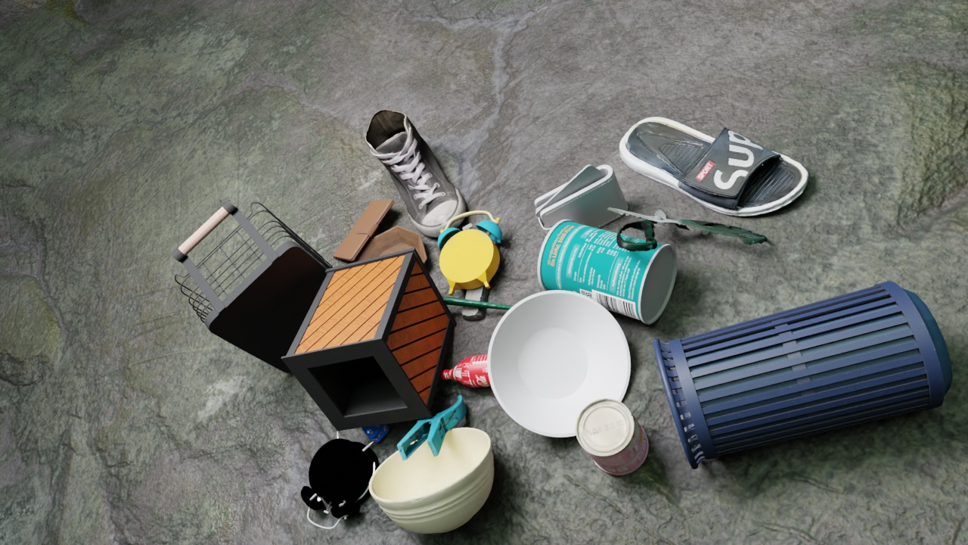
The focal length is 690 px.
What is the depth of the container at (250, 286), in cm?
102.1
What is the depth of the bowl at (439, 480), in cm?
81.6
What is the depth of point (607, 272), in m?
0.83
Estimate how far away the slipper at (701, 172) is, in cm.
92.8
